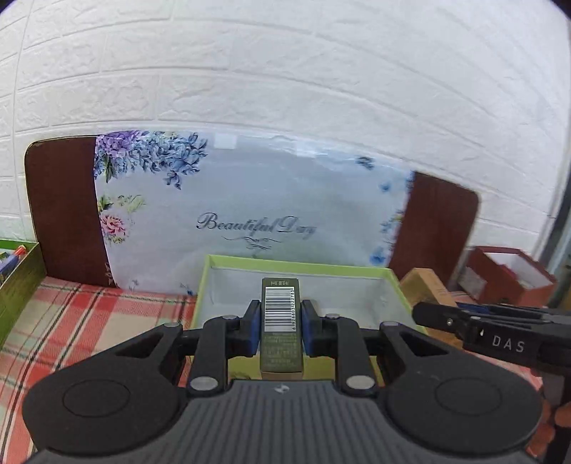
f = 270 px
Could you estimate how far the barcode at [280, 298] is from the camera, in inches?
5.6 in from the camera.
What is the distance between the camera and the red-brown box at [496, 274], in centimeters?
That's 43.3 cm.
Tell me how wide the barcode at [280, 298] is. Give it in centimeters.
roughly 1.6 cm
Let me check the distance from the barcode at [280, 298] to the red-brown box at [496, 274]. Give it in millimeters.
Somewhere around 553 mm.
